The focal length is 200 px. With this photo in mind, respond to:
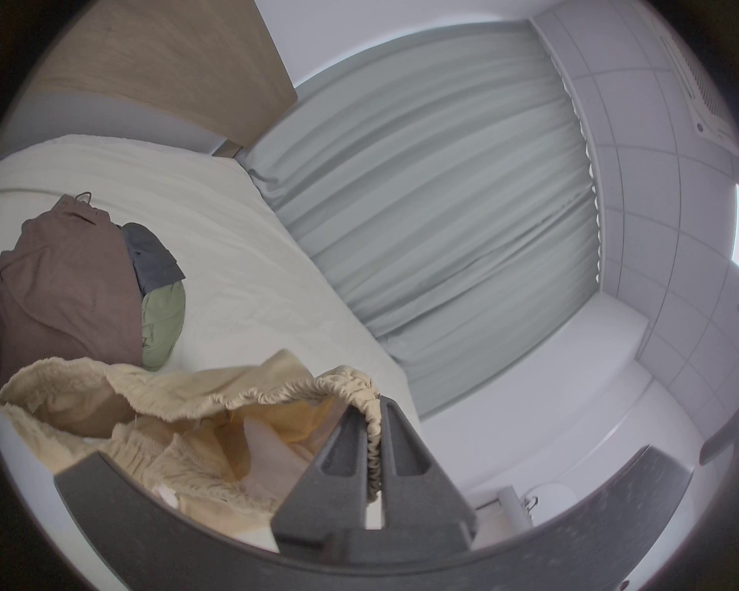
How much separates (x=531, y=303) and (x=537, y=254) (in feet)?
1.489

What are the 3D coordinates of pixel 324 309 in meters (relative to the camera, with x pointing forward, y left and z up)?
(0.945, 0.217, -0.063)

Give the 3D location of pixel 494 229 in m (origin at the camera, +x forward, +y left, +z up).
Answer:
(1.218, -0.873, 0.465)

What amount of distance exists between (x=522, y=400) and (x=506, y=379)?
283 mm

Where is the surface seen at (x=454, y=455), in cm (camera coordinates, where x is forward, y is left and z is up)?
(151.6, -82.2, -154.0)

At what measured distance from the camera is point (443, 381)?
68.78 inches

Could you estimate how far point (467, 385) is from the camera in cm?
179.7

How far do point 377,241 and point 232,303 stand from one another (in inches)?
36.01

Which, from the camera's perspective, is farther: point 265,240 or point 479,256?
point 479,256

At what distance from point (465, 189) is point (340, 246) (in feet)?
2.815

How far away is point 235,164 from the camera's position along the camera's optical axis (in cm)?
78.8

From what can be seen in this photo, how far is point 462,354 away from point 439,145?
1.603 metres

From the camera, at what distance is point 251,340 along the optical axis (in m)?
0.424

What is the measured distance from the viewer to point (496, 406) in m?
1.626

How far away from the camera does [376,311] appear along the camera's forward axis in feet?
4.682

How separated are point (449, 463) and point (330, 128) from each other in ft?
9.006

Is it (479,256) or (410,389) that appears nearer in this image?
(479,256)

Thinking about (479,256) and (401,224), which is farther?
(479,256)

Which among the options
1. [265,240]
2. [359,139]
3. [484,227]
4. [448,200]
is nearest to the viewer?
[265,240]

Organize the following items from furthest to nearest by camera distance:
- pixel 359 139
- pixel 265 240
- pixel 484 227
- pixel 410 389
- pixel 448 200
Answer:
pixel 410 389 → pixel 484 227 → pixel 448 200 → pixel 359 139 → pixel 265 240

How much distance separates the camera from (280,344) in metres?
0.512

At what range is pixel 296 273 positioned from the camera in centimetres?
87.6

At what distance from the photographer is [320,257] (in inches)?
47.47
